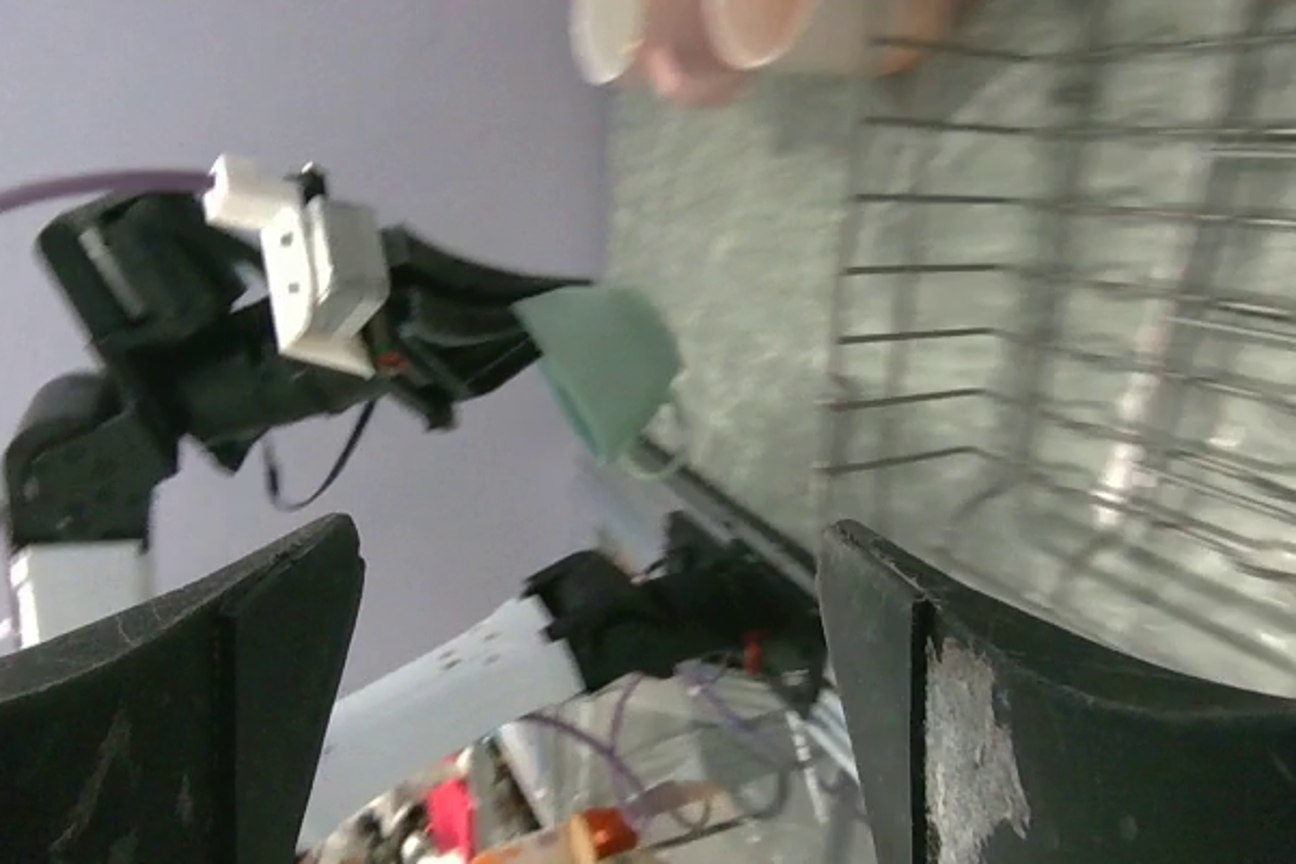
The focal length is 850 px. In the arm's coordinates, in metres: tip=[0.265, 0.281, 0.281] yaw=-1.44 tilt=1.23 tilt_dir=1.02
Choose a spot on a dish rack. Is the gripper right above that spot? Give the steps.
Dish rack: pixel (1059, 403)
Going straight down, the gripper lands: right of the image
Offset right in the image ≈ -0.118 m
Offset up in the image ≈ -0.025 m
Image right, in the arm's axes = (cos(yaw), sin(yaw)) = (cos(-1.44), sin(-1.44)) = (0.130, -0.991)
Image up, in the arm's axes = (-sin(yaw), cos(yaw)) = (0.991, 0.130)
Move = offset right × image right + offset up × image up = -0.118 × (0.130, -0.991) + (-0.025) × (0.991, 0.130) = (-0.040, 0.114) m
Target = tip + move = (0.265, 0.281) + (-0.040, 0.114) = (0.225, 0.395) m
Distance to move = √((-0.040)² + 0.114²) = 0.121 m
Lined up (within 0.02 m)? 0.121 ≥ 0.02, so no
